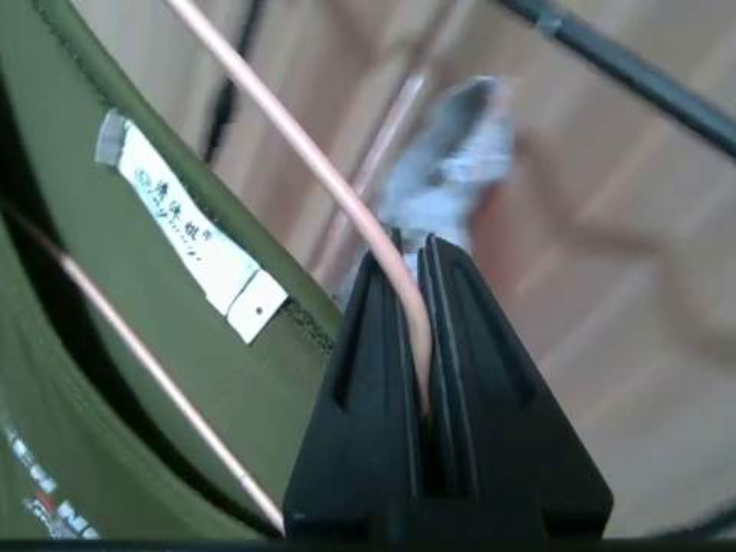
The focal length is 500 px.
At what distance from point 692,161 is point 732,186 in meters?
0.040

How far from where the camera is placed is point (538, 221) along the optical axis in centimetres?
55.7

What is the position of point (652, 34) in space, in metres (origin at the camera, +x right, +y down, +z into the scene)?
(0.246, -0.209, 0.421)

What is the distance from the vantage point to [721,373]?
51.3 centimetres

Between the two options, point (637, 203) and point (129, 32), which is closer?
point (637, 203)

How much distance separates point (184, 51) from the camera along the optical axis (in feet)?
2.880

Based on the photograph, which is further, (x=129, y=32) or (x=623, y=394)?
(x=129, y=32)

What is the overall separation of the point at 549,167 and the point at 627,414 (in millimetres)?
317

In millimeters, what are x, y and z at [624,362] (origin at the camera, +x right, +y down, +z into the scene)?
(297, 100, 567)

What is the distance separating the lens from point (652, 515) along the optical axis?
0.640 metres

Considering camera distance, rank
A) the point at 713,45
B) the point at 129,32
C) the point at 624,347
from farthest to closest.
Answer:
the point at 129,32 > the point at 624,347 > the point at 713,45

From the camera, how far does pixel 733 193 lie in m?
0.437

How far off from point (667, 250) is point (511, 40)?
26.2 centimetres

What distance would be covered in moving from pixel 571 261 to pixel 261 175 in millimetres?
597

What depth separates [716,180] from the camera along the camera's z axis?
439 millimetres

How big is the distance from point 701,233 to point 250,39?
650 mm

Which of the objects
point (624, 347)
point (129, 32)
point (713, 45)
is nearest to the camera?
point (713, 45)

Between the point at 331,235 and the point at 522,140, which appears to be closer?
the point at 522,140

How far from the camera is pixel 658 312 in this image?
0.520m

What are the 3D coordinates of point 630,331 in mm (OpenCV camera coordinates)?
(293, 62, 547)

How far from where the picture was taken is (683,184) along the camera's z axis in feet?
1.499

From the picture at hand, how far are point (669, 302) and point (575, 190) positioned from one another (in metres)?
0.152

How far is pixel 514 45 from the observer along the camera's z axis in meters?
0.493
